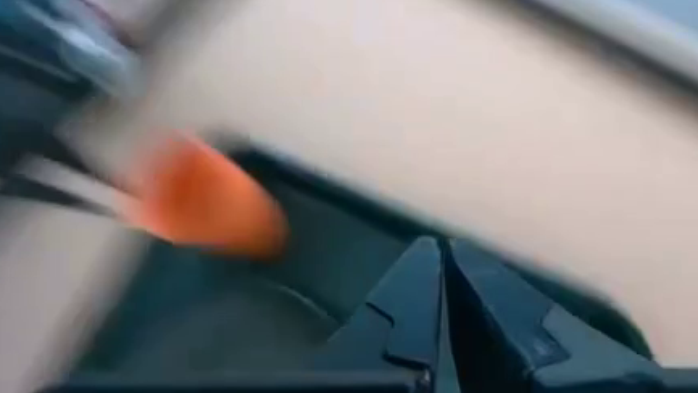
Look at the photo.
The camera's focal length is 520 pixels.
1. If you stretched a string from the cup near 203,197 straight to the tray near 292,292, how long would it be in millimetres? Roughly is fine.
108 mm.
2. what is distance between the spot at pixel 207,47 and the spot at pixel 33,285
Give it in millimetres. Roughly is fine.
309 mm.
3. Would you say the spot at pixel 231,148 or the spot at pixel 526,92 is farther from the camera?
The spot at pixel 231,148.
4. Say the depth of the cup near 203,197. Give it in millimetres. Roughly is fine.
421 mm.
5. How much farther away does the spot at pixel 192,52 sit than the tray near 292,292 in millimetres? Roughly is fine.
152 mm.
6. Which is at a greater distance from the camera, the spot at pixel 207,47 or the spot at pixel 656,221?
The spot at pixel 207,47.
7. Camera distance of the spot at pixel 33,285 in millimetres? Roughly is fine.
582 mm.
